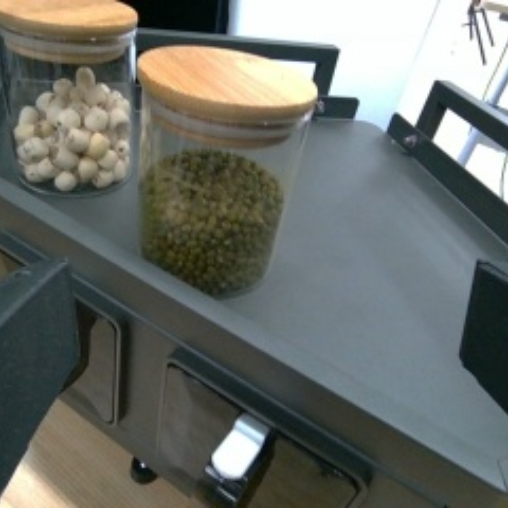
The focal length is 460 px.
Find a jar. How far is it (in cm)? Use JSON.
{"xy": [227, 100], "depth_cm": 14.4}
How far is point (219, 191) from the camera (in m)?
0.167
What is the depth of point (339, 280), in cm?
22.0
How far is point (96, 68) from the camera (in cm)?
20.8
